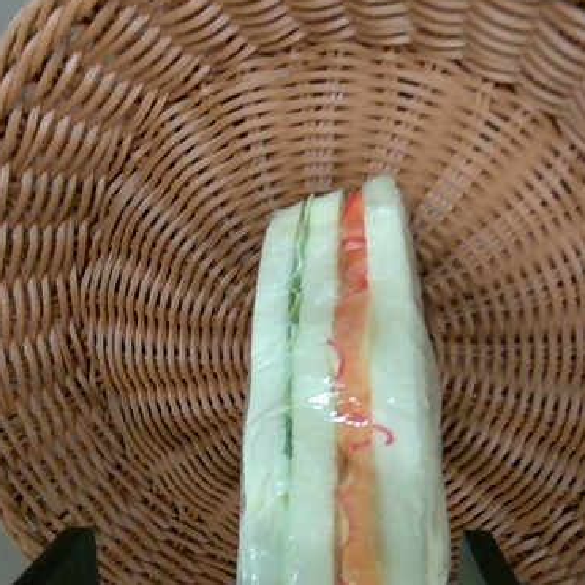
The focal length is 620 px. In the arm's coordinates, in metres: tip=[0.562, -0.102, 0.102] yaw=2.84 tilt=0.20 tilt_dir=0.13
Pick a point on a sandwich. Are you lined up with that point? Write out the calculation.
Sandwich: at (340, 460)
Spot straight below the gripper: (282, 538)
Gap right in the image ≈ 0.014 m
Gap up in the image ≈ 0.021 m
Image right, in the arm's axes = (cos(yaw), sin(yaw)) = (cos(2.84), sin(2.84)) = (-0.955, 0.297)
Image up, in the arm's axes = (-sin(yaw), cos(yaw)) = (-0.297, -0.955)
Move = gap right × image right + gap up × image up = 0.014 × (-0.955, 0.297) + 0.021 × (-0.297, -0.955) = (-0.020, -0.016) m
Target = tip + move = (0.562, -0.102) + (-0.020, -0.016) = (0.542, -0.118) m
Distance to move = √((-0.020)² + (-0.016)²) = 0.026 m
Lined up (within 0.02 m)? 0.026 ≥ 0.02, so no
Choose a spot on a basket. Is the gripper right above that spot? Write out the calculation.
Basket: at (577, 271)
Spot straight below the gripper: (282, 538)
Gap right in the image ≈ 0.087 m
Gap up in the image ≈ 0.061 m
Image right, in the arm's axes = (cos(yaw), sin(yaw)) = (cos(2.84), sin(2.84)) = (-0.955, 0.297)
Image up, in the arm's axes = (-sin(yaw), cos(yaw)) = (-0.297, -0.955)
Move = gap right × image right + gap up × image up = 0.087 × (-0.955, 0.297) + 0.061 × (-0.297, -0.955) = (-0.101, -0.032) m
Target = tip + move = (0.562, -0.102) + (-0.101, -0.032) = (0.461, -0.134) m
Distance to move = √((-0.101)² + (-0.032)²) = 0.106 m
Lined up (within 0.02 m)? 0.106 ≥ 0.02, so no
